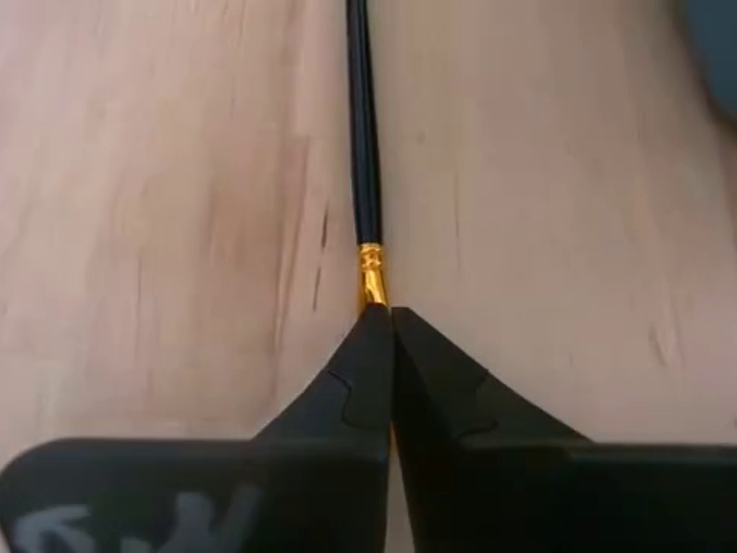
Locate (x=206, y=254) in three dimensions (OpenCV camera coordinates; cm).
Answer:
(-3.7, -0.5, 11.1)

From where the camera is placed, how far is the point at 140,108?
0.401ft

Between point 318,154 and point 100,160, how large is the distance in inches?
2.08

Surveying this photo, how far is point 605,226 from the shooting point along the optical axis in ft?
0.385

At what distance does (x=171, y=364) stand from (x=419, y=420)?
0.058 m

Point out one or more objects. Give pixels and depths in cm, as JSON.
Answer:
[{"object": "gold ferrule", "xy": [372, 277], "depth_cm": 10.9}]

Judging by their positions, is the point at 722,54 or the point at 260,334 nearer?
the point at 260,334

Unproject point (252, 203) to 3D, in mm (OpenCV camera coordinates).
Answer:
(-27, -17, 116)

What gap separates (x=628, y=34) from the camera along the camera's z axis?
0.441 feet

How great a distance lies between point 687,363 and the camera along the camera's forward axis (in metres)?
0.108

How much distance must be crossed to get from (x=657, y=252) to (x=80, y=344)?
130mm

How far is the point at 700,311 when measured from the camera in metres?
0.112

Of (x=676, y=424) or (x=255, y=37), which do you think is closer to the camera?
(x=676, y=424)

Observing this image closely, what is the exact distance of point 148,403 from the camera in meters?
0.101

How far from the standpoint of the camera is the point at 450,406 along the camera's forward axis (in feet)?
0.215

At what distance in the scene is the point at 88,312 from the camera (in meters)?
0.106

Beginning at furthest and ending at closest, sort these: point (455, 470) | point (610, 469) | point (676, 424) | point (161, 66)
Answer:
1. point (161, 66)
2. point (676, 424)
3. point (455, 470)
4. point (610, 469)
